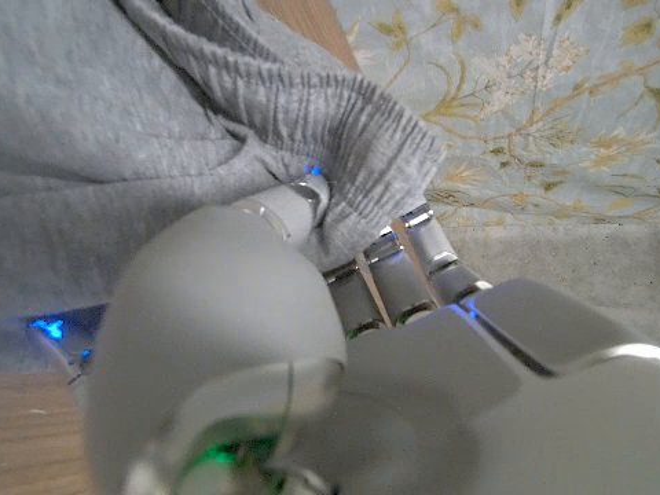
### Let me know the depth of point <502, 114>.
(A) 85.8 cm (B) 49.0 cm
(B)

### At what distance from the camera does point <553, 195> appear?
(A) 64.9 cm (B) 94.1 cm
(A)

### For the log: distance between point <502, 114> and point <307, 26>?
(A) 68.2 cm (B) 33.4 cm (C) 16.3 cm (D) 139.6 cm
(B)

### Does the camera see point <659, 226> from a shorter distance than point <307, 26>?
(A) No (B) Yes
(A)

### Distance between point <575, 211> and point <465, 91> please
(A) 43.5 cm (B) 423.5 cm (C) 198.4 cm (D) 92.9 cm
(A)

